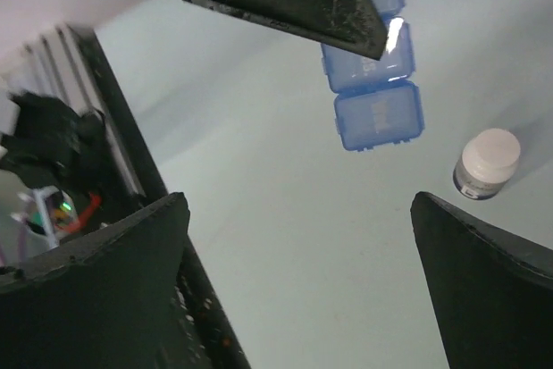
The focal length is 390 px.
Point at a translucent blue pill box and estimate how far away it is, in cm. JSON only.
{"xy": [380, 114], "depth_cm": 17.8}
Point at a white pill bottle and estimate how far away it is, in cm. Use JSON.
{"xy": [488, 163], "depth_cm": 34.0}
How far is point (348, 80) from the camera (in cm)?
17.5
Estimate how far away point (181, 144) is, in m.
0.52
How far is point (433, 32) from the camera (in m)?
0.51
